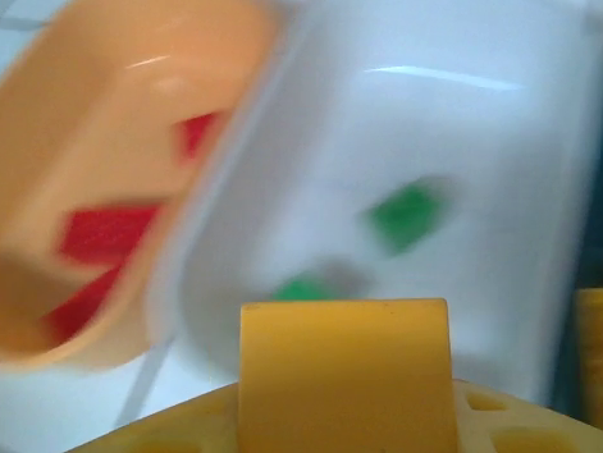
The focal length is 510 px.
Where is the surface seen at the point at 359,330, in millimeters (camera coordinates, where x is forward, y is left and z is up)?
(72, -8, -15)

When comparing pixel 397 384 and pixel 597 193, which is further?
pixel 597 193

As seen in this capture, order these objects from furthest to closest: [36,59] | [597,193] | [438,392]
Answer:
1. [36,59]
2. [597,193]
3. [438,392]

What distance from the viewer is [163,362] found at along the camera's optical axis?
0.925 feet

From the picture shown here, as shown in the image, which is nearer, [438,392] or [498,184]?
[438,392]

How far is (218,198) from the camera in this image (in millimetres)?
252

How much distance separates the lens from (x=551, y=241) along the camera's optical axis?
200mm

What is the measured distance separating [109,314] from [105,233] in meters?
0.084

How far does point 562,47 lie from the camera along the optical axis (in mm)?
252

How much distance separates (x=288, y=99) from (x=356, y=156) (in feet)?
0.184

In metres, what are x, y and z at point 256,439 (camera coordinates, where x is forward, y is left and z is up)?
(0.068, 0.006, -0.029)

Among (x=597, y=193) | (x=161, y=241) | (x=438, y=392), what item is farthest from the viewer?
(x=597, y=193)

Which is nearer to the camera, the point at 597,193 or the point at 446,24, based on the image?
the point at 597,193

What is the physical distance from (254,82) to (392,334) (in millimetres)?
226

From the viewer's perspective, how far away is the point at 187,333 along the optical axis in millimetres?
224

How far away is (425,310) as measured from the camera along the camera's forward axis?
0.073m

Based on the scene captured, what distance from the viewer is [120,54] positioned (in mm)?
375

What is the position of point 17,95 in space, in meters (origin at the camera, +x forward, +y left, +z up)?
(0.327, 0.178, 0.082)

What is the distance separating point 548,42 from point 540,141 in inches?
2.16

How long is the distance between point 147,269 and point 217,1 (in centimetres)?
18.3

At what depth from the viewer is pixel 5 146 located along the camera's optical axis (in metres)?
0.328

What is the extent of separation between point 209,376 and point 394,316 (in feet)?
0.490

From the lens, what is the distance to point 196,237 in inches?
9.56
